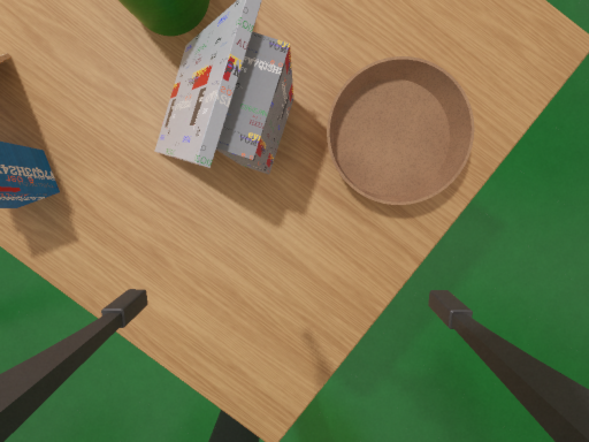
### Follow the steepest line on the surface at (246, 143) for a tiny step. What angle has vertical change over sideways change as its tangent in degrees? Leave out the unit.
0

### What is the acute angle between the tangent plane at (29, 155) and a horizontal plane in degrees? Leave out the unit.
90

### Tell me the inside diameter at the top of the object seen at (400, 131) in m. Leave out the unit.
0.125

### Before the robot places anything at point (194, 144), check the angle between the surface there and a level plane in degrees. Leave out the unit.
52

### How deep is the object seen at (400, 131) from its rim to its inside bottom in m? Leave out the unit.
0.026

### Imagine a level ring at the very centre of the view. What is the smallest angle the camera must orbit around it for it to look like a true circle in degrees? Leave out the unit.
4

